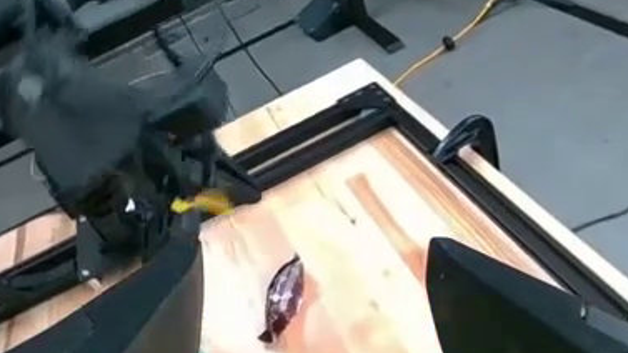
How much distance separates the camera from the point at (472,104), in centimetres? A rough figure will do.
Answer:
205
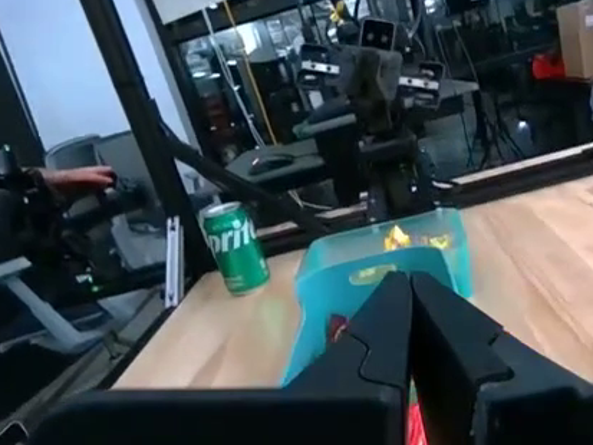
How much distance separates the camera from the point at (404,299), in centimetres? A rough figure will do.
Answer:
9
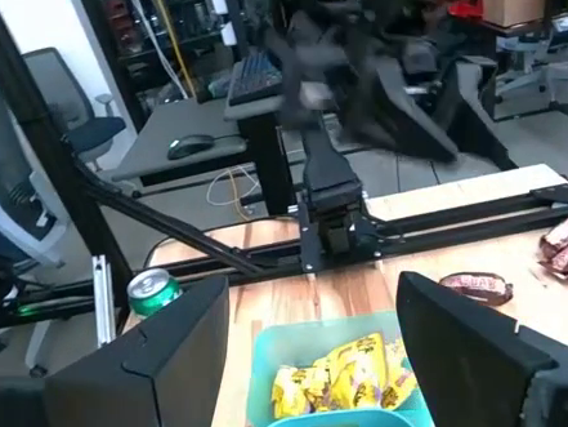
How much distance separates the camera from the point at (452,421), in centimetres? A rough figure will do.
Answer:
8
